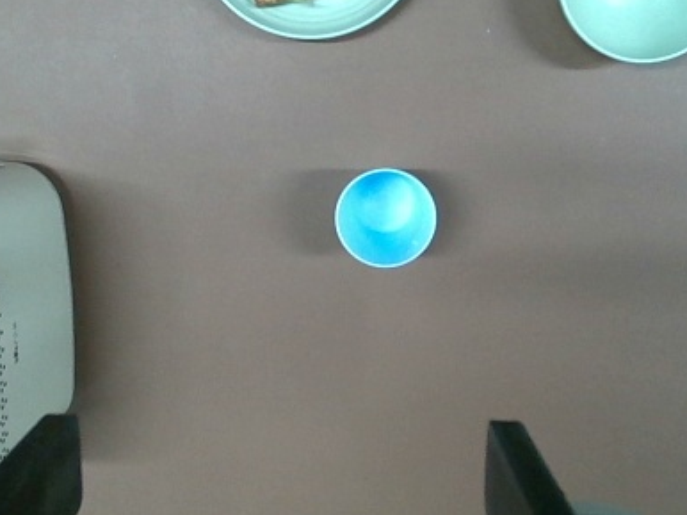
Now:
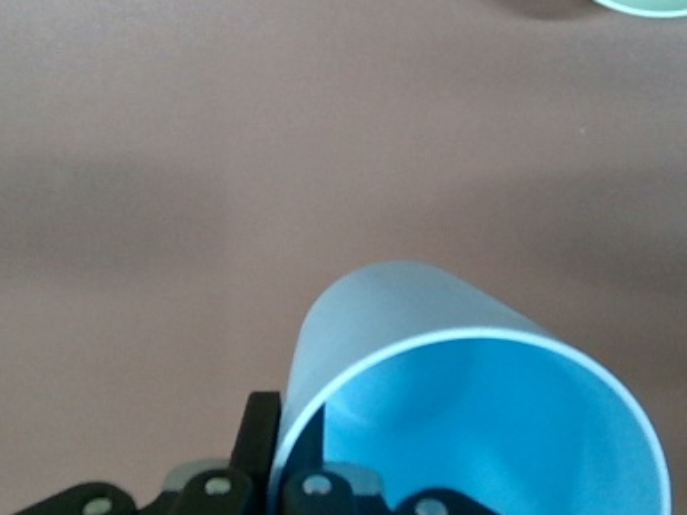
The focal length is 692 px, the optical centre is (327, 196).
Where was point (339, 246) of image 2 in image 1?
[446, 218]
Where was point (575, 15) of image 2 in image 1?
[595, 65]
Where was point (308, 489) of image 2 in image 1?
on the gripper
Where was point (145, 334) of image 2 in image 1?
[315, 281]
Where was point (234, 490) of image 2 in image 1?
on the gripper
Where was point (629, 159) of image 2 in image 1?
[634, 156]
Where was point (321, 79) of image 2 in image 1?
[435, 108]
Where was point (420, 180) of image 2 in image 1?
[500, 173]
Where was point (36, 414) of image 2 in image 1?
[237, 341]
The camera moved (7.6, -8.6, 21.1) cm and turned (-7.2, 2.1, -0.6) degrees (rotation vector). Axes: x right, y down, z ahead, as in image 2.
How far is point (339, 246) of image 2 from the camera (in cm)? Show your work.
Match in image 1: (446, 218)
Lens distortion: small
Without the rotation = (446, 218) rotated by (7.2, -2.1, 0.6) degrees = (421, 132)
Disparity in y = 132 - 246 = -114 px
Pixels from centre = 132 - 196 = -64 px
Depth = (focal length × move down - pixels from centre × move ahead) / disparity = (692 × (-8.6) - (-64) × 21.1) / (-114) = (-5951.2 - (-1350.4)) / (-114) = -4600.8 / (-114) = 40.4 cm
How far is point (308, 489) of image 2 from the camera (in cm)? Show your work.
Match in image 1: it moves with the camera, so can't triangulate
Estimated depth ≈ 11.8 cm
